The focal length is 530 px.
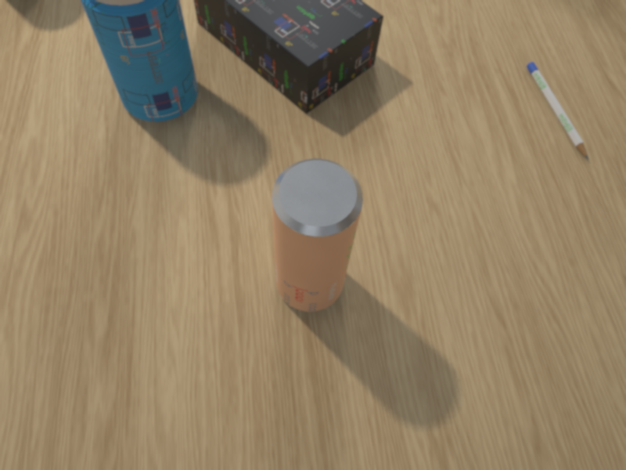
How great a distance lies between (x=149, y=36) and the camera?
40.4 cm

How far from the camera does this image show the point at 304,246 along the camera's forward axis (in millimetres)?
311

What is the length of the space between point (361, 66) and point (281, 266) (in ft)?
0.828

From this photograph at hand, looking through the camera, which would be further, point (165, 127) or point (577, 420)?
point (165, 127)

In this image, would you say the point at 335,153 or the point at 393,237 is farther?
the point at 335,153

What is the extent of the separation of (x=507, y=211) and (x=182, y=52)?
0.308 meters

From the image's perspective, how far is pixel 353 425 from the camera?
37.6cm

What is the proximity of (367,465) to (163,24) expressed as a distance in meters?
0.353

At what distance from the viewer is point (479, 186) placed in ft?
1.556

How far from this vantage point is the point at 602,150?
499 mm

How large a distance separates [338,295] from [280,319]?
48mm

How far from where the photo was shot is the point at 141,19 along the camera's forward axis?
38.9 centimetres

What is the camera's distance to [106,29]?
39.6 centimetres

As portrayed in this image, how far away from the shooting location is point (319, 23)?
475 mm

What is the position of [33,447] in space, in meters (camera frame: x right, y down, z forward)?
(-0.189, 0.144, 0.361)

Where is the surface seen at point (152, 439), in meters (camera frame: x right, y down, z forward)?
(-0.110, 0.141, 0.366)

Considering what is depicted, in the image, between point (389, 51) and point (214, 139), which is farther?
point (389, 51)
